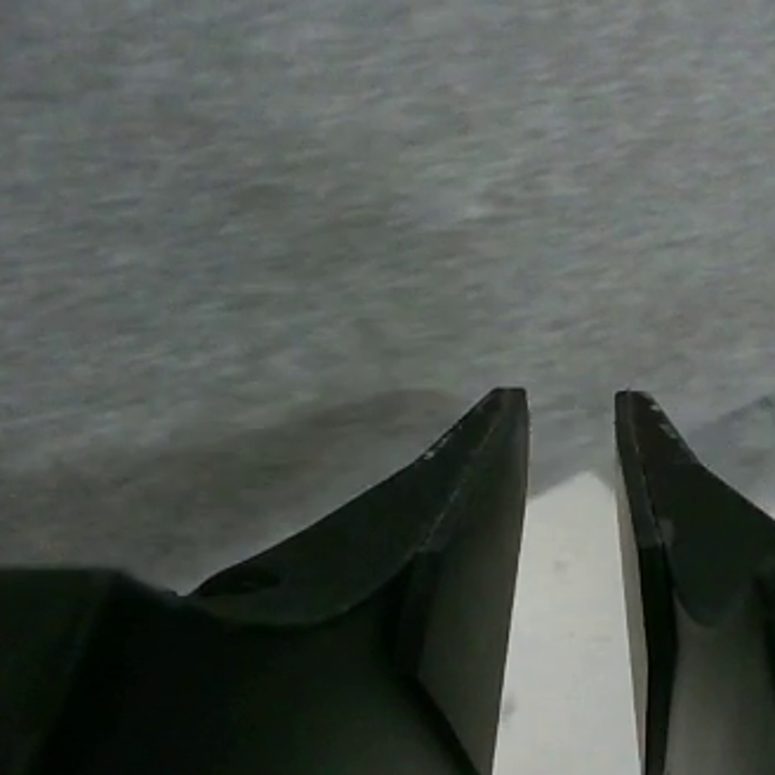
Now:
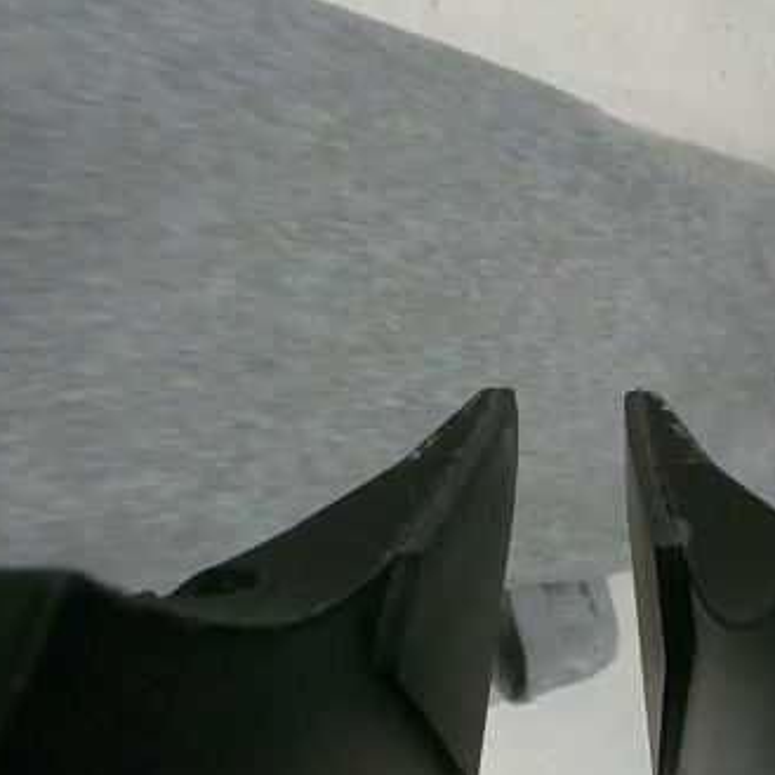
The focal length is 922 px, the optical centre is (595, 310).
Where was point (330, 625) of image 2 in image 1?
on the gripper
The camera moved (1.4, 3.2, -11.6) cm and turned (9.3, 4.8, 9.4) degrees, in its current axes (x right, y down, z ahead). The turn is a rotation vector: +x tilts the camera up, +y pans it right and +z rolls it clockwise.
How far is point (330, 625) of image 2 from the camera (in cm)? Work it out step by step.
In image 1: it moves with the camera, so can't triangulate
Depth ≈ 5.7 cm
